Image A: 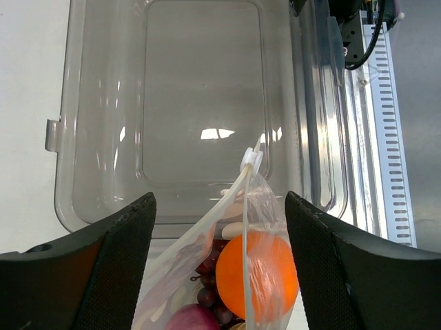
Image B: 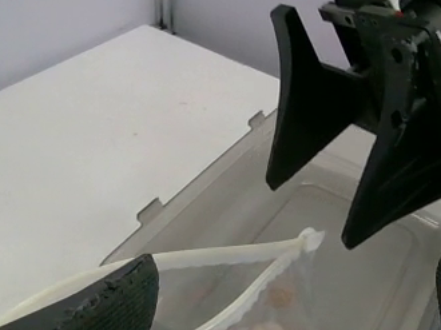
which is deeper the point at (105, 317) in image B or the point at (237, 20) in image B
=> The point at (237, 20) in image B
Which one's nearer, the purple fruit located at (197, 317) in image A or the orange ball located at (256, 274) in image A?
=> The orange ball
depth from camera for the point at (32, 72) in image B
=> 87.5 cm
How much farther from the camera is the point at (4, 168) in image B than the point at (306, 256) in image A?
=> 59.2 cm
